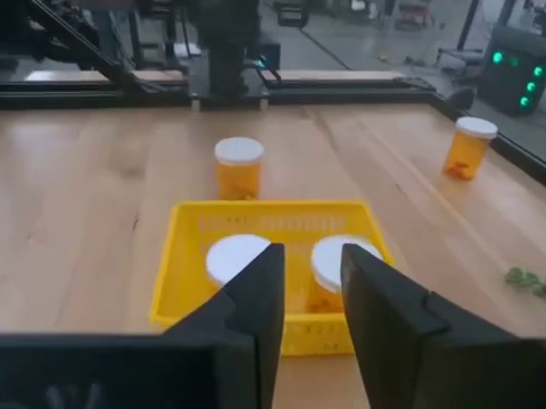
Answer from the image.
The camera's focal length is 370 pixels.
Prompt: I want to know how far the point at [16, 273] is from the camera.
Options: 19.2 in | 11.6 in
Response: 11.6 in

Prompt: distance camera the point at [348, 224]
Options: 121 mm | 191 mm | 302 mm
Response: 302 mm

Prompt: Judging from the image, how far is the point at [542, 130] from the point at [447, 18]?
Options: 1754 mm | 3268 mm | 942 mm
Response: 1754 mm

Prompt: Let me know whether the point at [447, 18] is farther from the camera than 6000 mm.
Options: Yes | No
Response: No

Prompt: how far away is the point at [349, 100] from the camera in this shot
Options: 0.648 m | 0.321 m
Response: 0.648 m

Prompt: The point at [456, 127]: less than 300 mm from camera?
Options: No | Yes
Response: No

